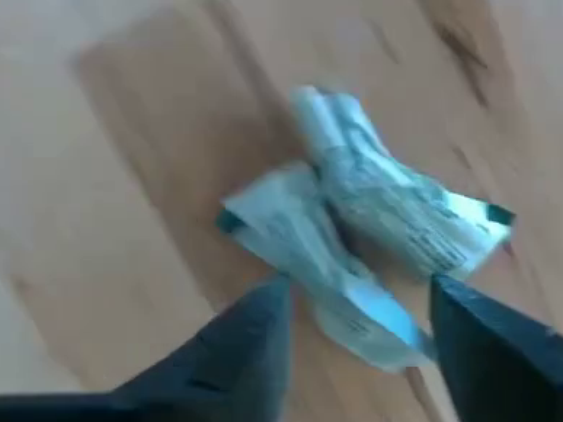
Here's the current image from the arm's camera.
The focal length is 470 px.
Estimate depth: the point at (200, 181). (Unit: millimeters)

About 115 millimeters

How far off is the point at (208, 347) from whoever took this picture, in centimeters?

About 7.2 centimeters

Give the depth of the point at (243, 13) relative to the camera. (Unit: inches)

About 4.0 inches

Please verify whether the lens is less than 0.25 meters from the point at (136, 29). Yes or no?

Yes

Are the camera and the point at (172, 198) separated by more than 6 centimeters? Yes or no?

Yes

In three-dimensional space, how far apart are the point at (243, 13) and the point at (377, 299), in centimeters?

About 6.8 centimeters

